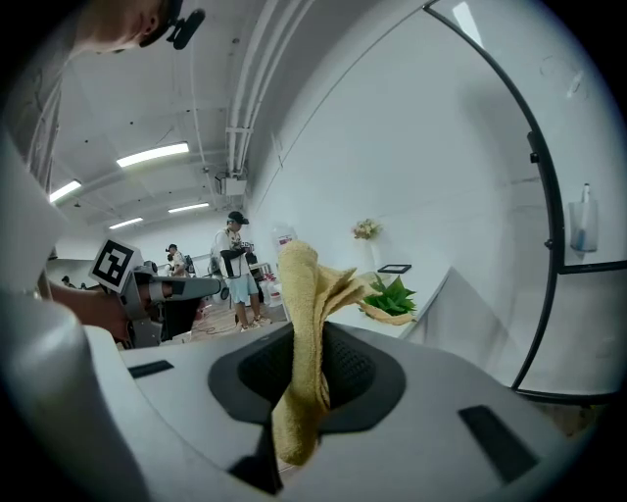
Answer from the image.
the surface at (260, 204) depth value - 11.3 ft.
more distant of the surface at (343, 177) / the surface at (319, 246) - The surface at (319, 246).
the surface at (217, 152) vs the surface at (305, 179) nearer - The surface at (305, 179).
the surface at (245, 149) camera range - 7.3 ft.
camera-to-surface at (196, 151) distance - 8.1 ft.
